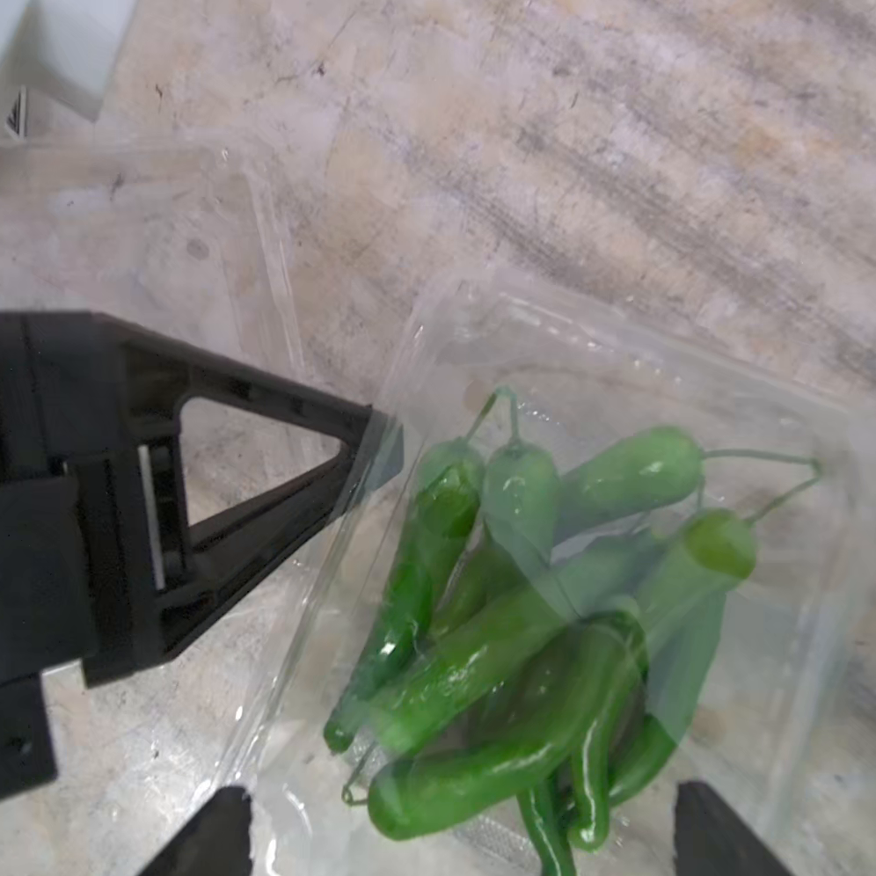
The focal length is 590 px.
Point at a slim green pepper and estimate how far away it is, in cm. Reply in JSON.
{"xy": [491, 647], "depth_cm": 15.6}
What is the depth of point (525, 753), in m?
0.154
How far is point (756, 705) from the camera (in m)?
0.205
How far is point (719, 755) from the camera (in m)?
0.203
